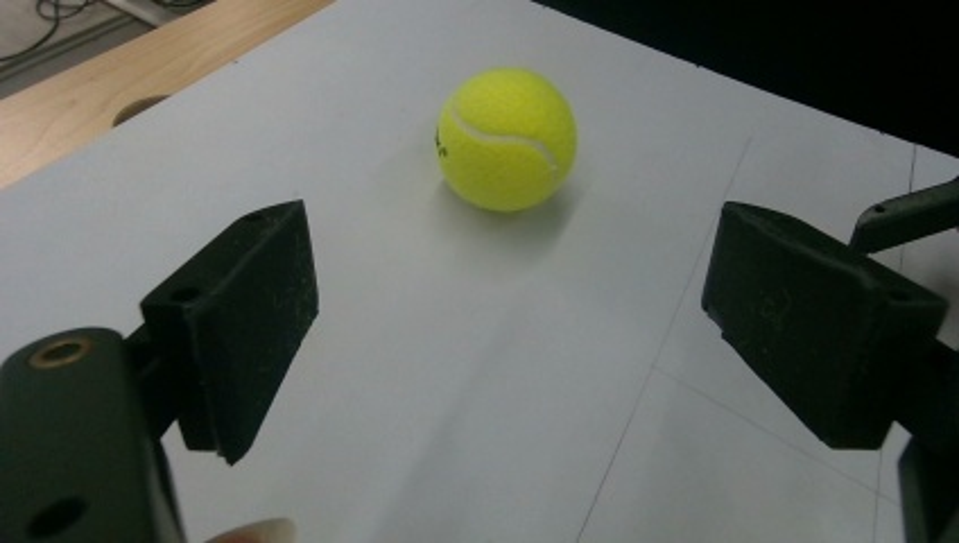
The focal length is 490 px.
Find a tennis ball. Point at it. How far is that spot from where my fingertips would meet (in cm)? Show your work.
Where the fingertips would meet: pixel (500, 250), depth ≈ 10.8 cm
Tennis ball: pixel (507, 123), depth ≈ 20.3 cm
Ahead = object depth - fingertip depth = 20.3 - 10.8 = 9.5 cm
Right of the fingertips ≈ 0.7 cm
Down from the fingertips ≈ -5.7 cm
Straight-line distance = √(ahead² + right² + down²) = √(9.5² + 0.7² + (-5.7)²) = 11.1 cm
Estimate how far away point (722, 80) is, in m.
0.35
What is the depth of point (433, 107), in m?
0.30
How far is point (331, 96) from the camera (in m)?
0.29
